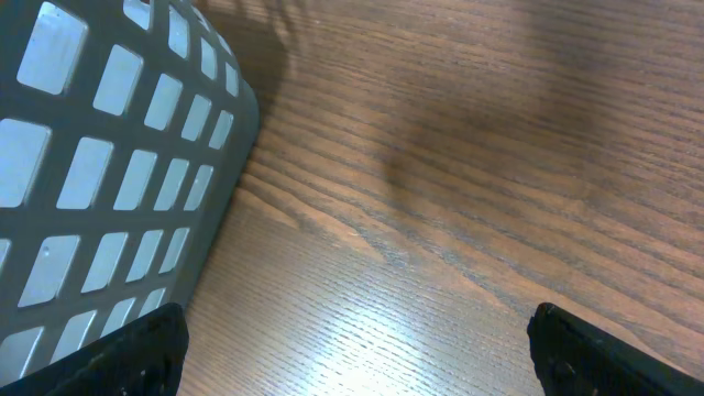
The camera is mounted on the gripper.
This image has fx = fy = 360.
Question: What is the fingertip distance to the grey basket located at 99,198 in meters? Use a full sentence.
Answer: The grey basket located at 99,198 lies roughly 0.098 m from the fingertips.

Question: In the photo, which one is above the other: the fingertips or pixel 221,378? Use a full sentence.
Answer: In the photo, the fingertips are above pixel 221,378.

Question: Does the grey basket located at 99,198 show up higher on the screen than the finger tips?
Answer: Yes.

